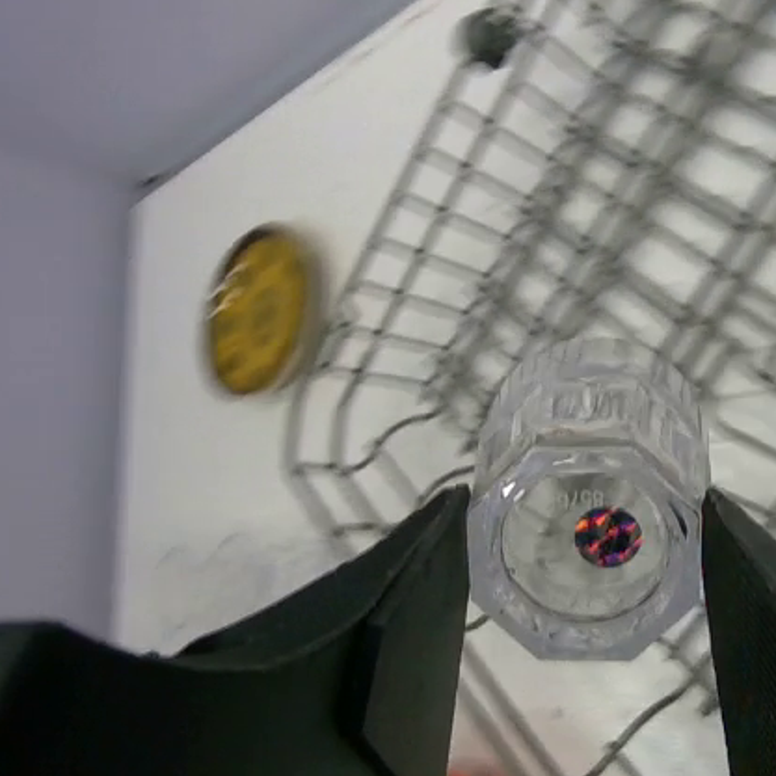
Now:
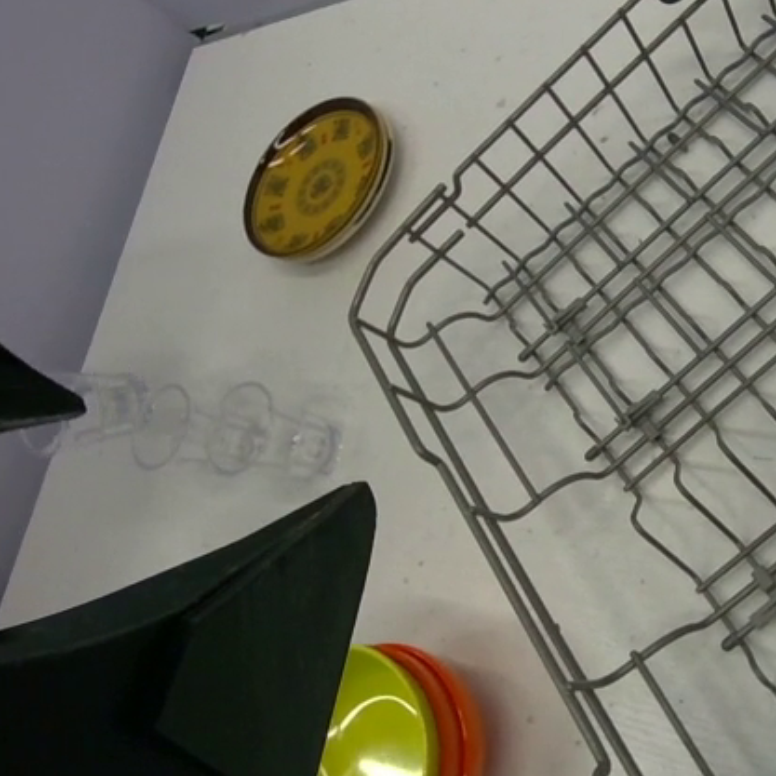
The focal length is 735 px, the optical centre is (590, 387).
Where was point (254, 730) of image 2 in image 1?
on the gripper
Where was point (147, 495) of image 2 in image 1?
hidden
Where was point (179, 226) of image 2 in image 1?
[164, 376]
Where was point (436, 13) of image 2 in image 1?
[326, 114]
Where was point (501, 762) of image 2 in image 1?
out of view
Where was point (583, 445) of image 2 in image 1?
hidden
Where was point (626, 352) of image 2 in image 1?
hidden
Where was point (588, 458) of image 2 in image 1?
hidden
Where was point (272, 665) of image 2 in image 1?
on the gripper
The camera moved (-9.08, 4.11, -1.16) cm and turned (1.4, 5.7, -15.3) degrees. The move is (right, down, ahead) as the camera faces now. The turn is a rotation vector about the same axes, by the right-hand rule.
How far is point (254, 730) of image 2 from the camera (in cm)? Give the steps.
Match in image 1: it moves with the camera, so can't triangulate
Depth by eye ≈ 9.6 cm
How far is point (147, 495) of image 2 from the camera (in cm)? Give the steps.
Match in image 1: hidden, so can't triangulate
Depth by eye ≈ 61.8 cm
